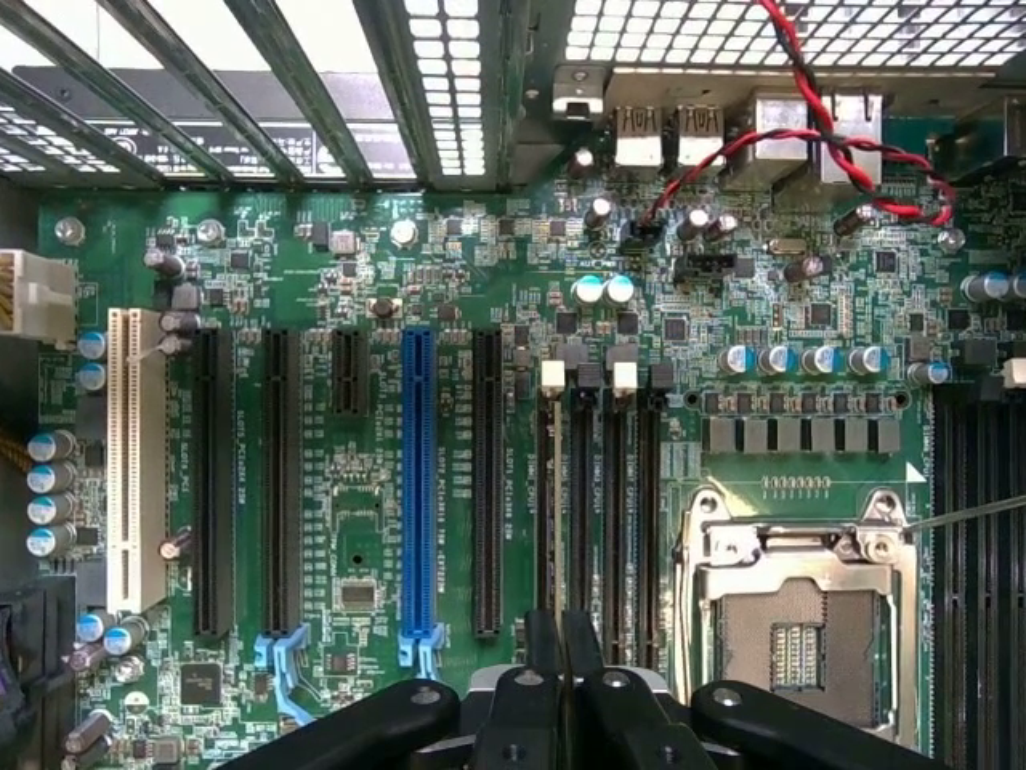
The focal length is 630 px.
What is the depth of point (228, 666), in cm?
19.1
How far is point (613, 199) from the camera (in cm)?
19.4
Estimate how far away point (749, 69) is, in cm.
16.0
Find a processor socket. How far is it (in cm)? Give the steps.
Position in the image: (799, 610)
Endpoints: (680, 616), (917, 618)
Size in pixels = sqrt((917 - 680)**2 + (618 - 616)**2) = 237 px
Actual size ~ 7.6 cm
Distance from the camera = focal length * actual size / size in pixels = 630 * 7.6 / 237 = 20.2 cm
